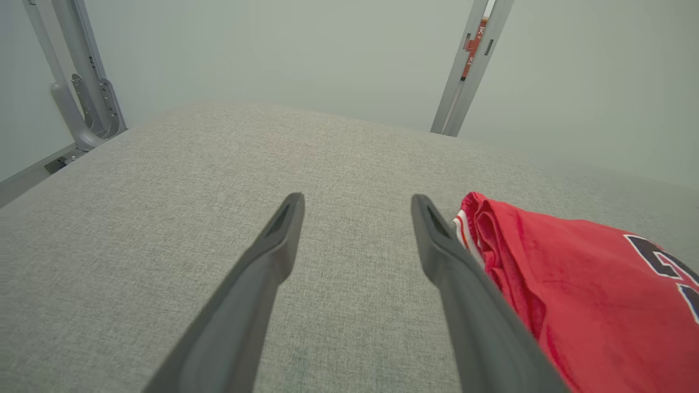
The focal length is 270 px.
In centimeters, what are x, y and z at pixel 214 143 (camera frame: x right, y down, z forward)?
(-16.2, -5.3, 31.9)

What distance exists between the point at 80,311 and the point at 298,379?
0.472 ft

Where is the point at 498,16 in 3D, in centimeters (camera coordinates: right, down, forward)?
(33.5, -38.5, 58.2)

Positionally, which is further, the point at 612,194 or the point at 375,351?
the point at 612,194

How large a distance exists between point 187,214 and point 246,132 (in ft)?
0.505

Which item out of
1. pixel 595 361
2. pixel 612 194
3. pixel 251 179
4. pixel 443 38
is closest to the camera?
pixel 595 361

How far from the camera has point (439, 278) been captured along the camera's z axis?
0.256ft

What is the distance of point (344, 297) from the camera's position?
0.186 m

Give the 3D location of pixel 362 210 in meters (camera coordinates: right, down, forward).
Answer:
(0.012, 0.021, 0.254)

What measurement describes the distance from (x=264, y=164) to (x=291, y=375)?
206mm

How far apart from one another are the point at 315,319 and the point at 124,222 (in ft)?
0.578

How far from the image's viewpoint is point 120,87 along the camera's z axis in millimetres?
778

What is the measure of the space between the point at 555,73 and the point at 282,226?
812 mm

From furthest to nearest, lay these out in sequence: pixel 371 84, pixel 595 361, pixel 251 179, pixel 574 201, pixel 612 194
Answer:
pixel 371 84, pixel 612 194, pixel 574 201, pixel 251 179, pixel 595 361

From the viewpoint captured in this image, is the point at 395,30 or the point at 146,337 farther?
the point at 395,30

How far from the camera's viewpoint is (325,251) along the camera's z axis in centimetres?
21.2

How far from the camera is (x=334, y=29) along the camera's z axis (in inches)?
25.18

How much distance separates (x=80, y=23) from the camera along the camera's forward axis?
2.190 ft

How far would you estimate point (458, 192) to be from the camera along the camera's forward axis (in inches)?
11.66

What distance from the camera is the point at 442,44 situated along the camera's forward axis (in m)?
0.633

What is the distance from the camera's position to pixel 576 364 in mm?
142

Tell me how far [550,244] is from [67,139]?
1079mm

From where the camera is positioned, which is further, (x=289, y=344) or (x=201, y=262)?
(x=201, y=262)
